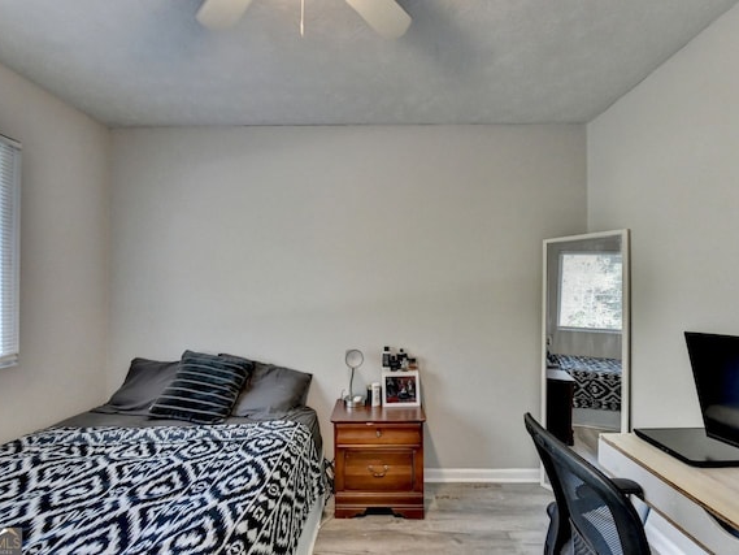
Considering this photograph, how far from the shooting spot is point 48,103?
2326 millimetres

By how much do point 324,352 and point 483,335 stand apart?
119cm

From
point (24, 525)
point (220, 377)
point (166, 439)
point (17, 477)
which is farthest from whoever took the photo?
point (220, 377)

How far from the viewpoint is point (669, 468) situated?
1.44 meters

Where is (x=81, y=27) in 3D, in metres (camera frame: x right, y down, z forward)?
(-1.36, -1.18, 1.74)

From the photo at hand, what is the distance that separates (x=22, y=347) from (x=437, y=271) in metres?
2.67

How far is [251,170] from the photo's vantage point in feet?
9.32

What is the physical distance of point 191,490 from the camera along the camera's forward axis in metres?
1.53

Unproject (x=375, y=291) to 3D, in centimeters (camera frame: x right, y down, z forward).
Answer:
(4, 11, 284)

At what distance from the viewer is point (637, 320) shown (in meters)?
2.34

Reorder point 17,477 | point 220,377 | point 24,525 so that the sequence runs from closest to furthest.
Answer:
point 24,525 < point 17,477 < point 220,377

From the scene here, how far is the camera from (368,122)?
281 centimetres

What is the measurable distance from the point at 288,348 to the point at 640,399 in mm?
2261

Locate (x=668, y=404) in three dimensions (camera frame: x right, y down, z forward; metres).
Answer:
(1.59, 0.68, 2.09)

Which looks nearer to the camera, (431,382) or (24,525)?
(24,525)

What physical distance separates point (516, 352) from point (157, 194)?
9.67 ft

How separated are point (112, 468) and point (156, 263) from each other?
156 centimetres

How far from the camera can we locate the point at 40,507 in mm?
1391

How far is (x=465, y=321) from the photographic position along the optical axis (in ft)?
9.35

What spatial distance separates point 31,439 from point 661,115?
389 centimetres

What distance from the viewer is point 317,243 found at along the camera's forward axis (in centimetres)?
284

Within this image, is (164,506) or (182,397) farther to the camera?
(182,397)

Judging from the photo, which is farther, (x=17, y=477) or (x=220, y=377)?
(x=220, y=377)
